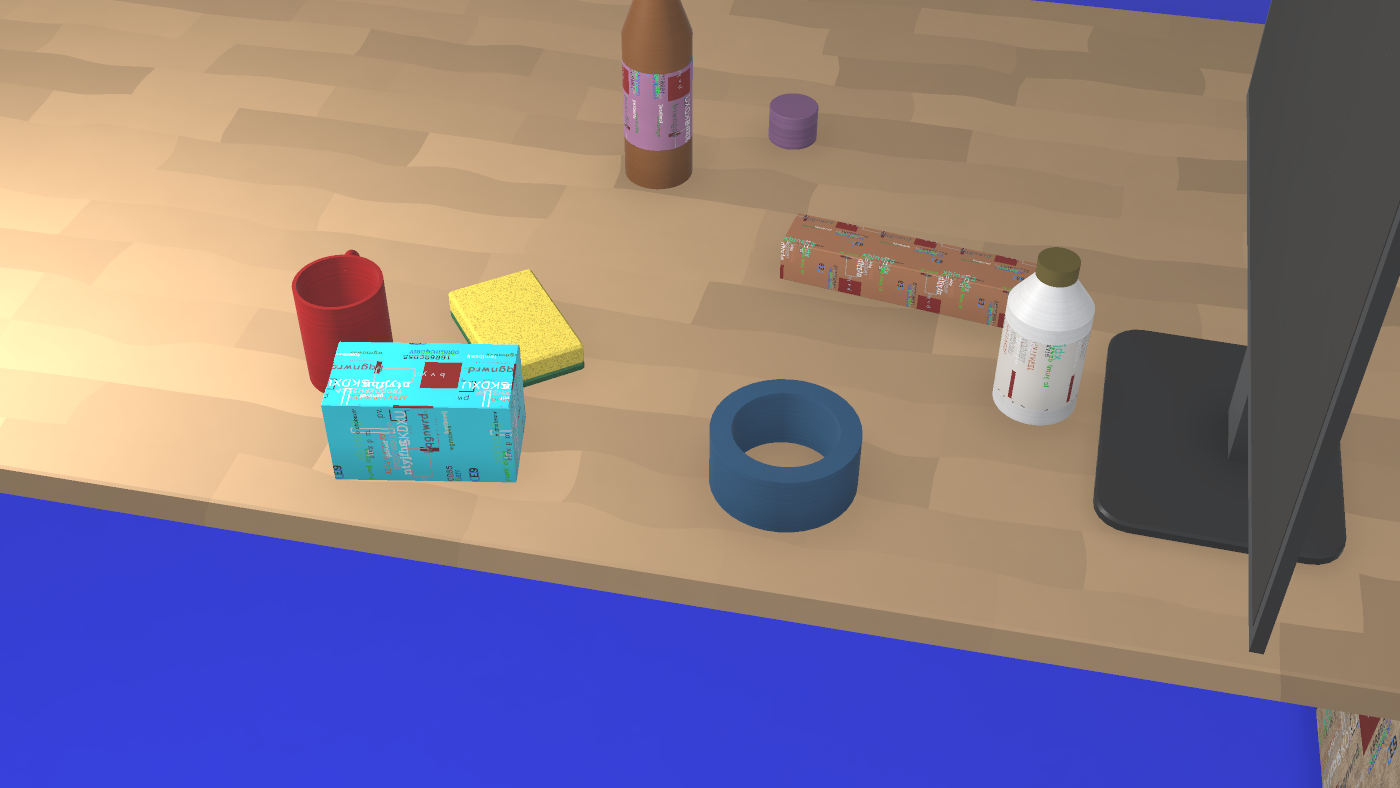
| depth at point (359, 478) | 1.174 m |
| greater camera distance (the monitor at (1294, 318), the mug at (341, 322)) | the mug |
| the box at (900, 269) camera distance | 1.305 m |
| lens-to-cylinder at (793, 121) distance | 1.478 m |
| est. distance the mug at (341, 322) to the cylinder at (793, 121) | 0.485 m |
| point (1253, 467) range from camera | 0.999 m |
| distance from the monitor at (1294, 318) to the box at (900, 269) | 0.409 m |
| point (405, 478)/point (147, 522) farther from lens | point (147, 522) |
